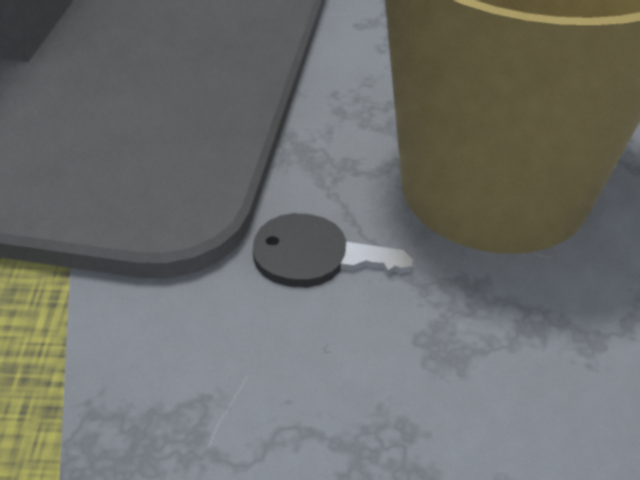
**What depth does the camera see the key seen at (316, 252) at?
A. 12.0 cm B. 25.5 cm**
B.

**The spot at (115, 189) and the spot at (269, 71): which one is nearer to the camera?
A. the spot at (269, 71) B. the spot at (115, 189)**
B.

**What's the z-distance of the spot at (433, 52) from the camera?
A. 21.6 cm B. 12.0 cm**
A.

**how far away is the spot at (269, 71) from the key seen at (316, 252)
A. 13.0 cm B. 8.2 cm C. 32.6 cm D. 20.6 cm**
B.

**Find the distance between the spot at (223, 42) and the camera.
A. 17.2 cm B. 32.0 cm C. 109.9 cm D. 59.3 cm**
B.

